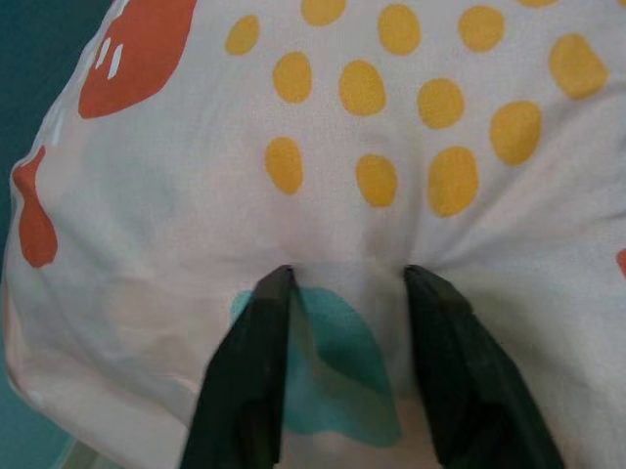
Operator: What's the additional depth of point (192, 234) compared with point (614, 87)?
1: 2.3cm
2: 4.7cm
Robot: 1: 2.3cm
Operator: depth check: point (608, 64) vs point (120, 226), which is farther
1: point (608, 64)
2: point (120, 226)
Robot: 2: point (120, 226)
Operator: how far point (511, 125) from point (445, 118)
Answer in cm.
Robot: 1.5cm.
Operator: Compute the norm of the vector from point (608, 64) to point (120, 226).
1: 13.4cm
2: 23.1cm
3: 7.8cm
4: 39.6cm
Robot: 1: 13.4cm
